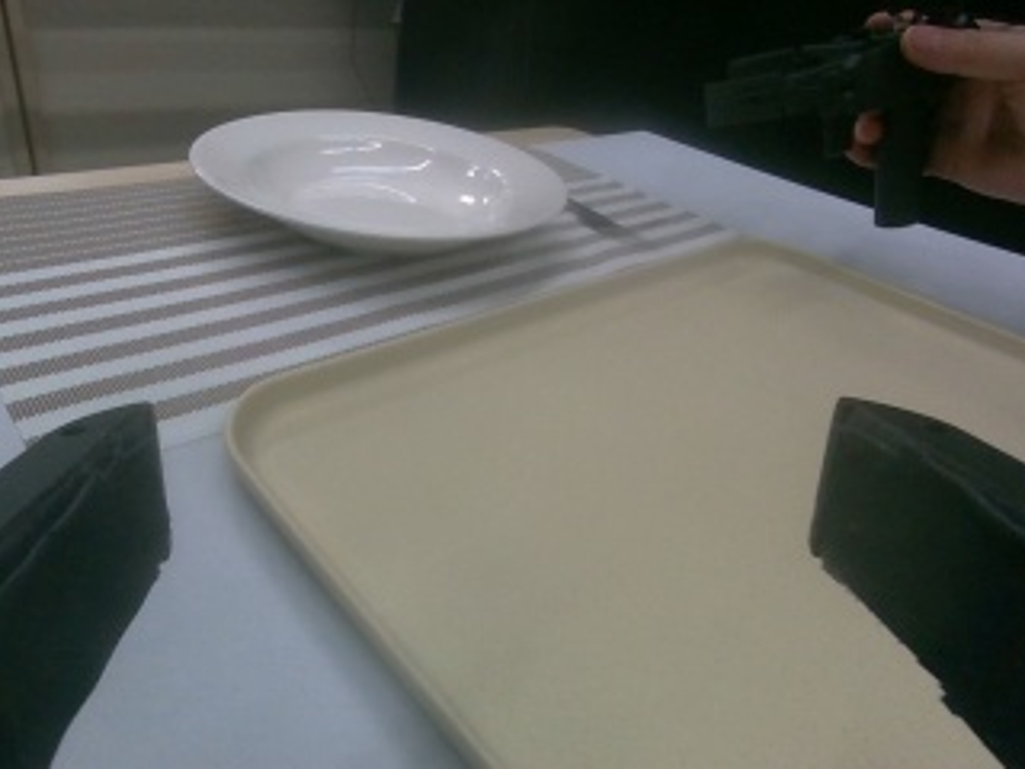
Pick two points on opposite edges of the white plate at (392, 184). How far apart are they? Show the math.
True size ≈ 20.4 cm
Opposite edges: (206, 182), (562, 182)
Apparent size = 562 - 206 = 356 px
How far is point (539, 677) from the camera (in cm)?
17.6
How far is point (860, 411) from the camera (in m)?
0.081
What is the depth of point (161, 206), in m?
0.396
